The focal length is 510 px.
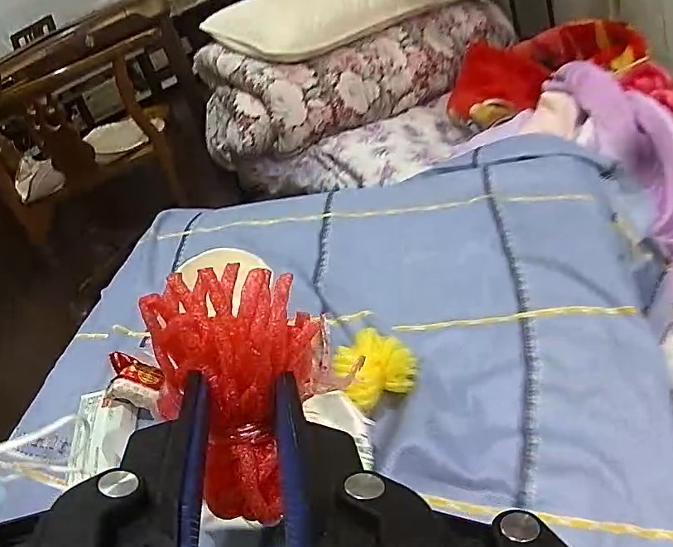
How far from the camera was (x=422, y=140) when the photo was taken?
0.995 meters

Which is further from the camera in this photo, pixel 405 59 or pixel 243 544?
pixel 405 59

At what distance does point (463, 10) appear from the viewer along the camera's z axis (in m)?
1.190

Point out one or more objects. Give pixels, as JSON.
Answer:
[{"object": "red foam fruit net", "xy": [237, 384]}, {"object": "yellow foam net", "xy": [377, 363]}]

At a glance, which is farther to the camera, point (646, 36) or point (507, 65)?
point (646, 36)

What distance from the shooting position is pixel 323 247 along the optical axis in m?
0.469

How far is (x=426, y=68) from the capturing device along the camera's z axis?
1.130 m

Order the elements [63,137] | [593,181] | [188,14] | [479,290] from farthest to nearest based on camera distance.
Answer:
1. [188,14]
2. [63,137]
3. [593,181]
4. [479,290]

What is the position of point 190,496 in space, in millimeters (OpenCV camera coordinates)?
(-23, 37, 76)

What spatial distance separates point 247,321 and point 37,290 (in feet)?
5.792

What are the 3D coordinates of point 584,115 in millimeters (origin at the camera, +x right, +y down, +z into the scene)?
(337, -201, 598)

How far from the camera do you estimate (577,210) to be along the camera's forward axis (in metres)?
0.413

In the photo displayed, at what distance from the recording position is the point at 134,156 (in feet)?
3.661

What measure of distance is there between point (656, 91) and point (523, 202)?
569 mm

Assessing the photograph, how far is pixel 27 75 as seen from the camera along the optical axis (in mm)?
1275

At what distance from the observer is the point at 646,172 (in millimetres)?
531

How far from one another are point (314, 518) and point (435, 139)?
100.4cm

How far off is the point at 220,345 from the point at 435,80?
45.89 inches
